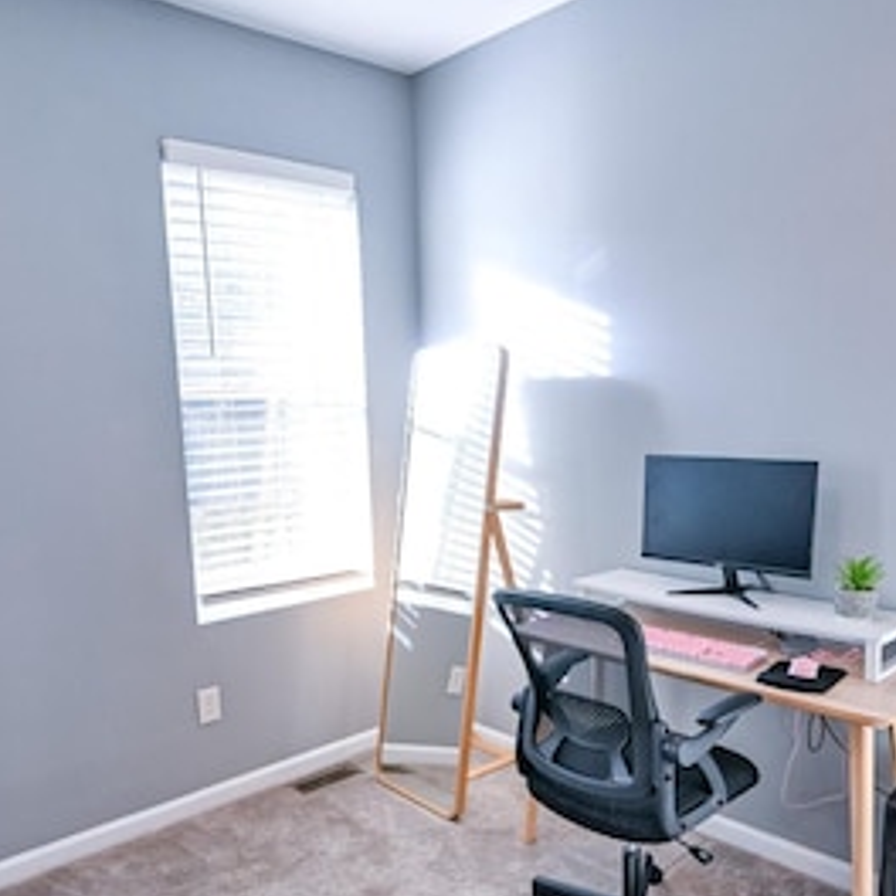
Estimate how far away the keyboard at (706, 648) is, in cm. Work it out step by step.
Edge pixels: (643, 633), (768, 661)
Real size ≈ 34.3 cm
Apparent size = sqrt((768 - 643)^2 + (661 - 633)^2) = 128 px
Focal length ≈ 820 px
Depth = focal length * real size / apparent size = 820 * 34.3 / 128 = 219.7 cm
